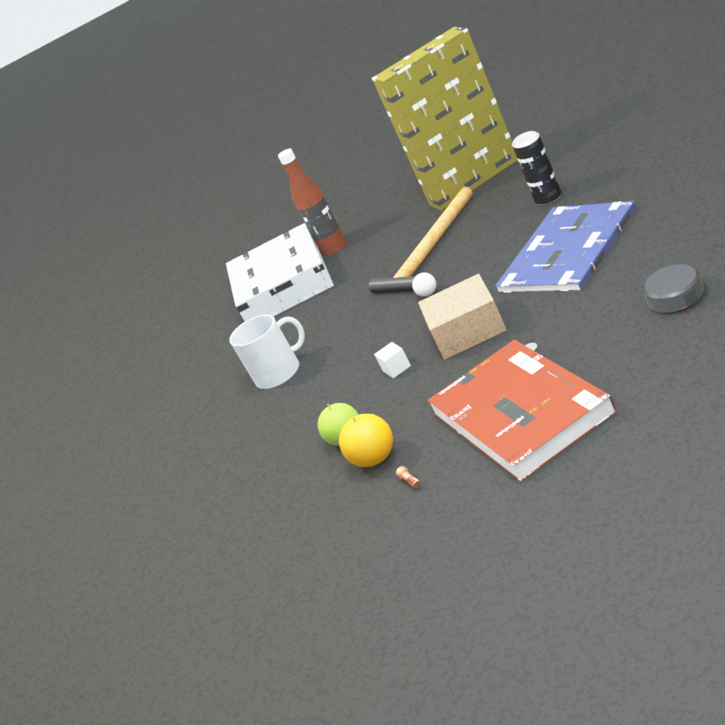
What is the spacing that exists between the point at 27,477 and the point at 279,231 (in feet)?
2.645

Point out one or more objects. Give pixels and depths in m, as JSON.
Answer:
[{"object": "bottle", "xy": [312, 207], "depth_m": 2.293}, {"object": "box", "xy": [278, 275], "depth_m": 2.235}]

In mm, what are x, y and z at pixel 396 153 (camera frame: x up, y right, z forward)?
(490, 81, 2640)

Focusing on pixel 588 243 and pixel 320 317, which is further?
pixel 320 317

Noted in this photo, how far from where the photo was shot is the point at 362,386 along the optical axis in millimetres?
1885

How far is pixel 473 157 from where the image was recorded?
228.2cm

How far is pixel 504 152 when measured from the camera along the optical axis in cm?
230.9

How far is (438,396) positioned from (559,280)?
0.316 m

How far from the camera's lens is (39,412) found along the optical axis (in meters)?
2.341

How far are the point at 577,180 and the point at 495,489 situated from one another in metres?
0.834

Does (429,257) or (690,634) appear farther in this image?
(429,257)

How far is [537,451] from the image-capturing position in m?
1.519

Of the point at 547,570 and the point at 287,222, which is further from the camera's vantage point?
the point at 287,222

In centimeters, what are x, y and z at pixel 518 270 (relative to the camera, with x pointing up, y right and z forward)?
(15.9, 26.9, 194.2)

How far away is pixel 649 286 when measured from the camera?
1.696m

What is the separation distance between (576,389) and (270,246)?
3.176 feet

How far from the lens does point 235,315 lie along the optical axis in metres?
2.315

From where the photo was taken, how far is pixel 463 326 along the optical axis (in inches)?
71.55
